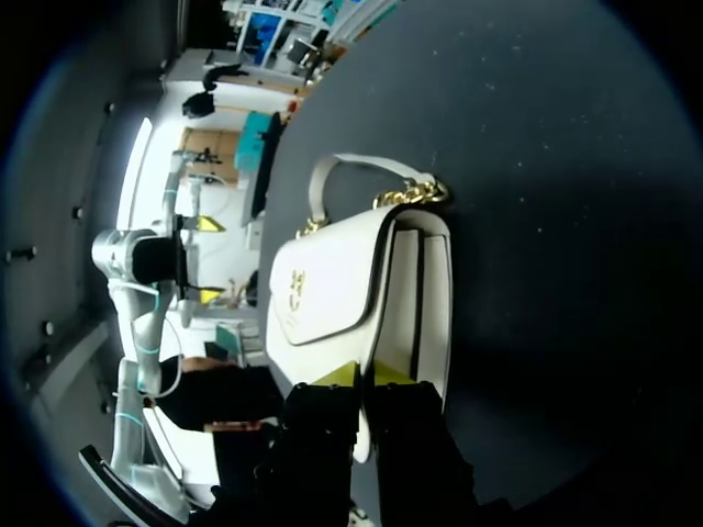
Give the 3D distance separating pixel (220, 215) and pixel (381, 256). No need to be exact. Reply in plain English.
=> The Euclidean distance from pixel (220, 215) to pixel (381, 256) measures 305 centimetres.
In this picture, how far from the camera is pixel (505, 166)? No need to be exact. Reply in plain English.
=> From where the picture was taken, pixel (505, 166) is about 9 centimetres away.
Please report the distance between the lens and pixel (275, 204). No need to be exact. Reply in plain English.
=> The camera is separated from pixel (275, 204) by 54 centimetres.
Please compute the straight-line distance between pixel (441, 233) and pixel (409, 135). No need to be exact. Reply in plain English.
=> The estimated distance from pixel (409, 135) to pixel (441, 233) is 9 centimetres.
How far is pixel (381, 256) from where the picture was taken? No need to be exact. Reply in plain English.
=> As far as I can tell, pixel (381, 256) is 11 centimetres from the camera.
How far from the camera would you say pixel (409, 135) is? No need to be exact. Reply in plain English.
=> The distance from the camera to pixel (409, 135) comes out to 15 centimetres.
From pixel (505, 166), how far is pixel (275, 204)? No need to be exact. Reply in plain English.
=> The straight-line distance between pixel (505, 166) and pixel (275, 204) is 55 centimetres.
I'd like the distance from the camera to pixel (220, 215). No need to be exact. Reply in plain English.
=> As far as I can tell, pixel (220, 215) is 247 centimetres from the camera.
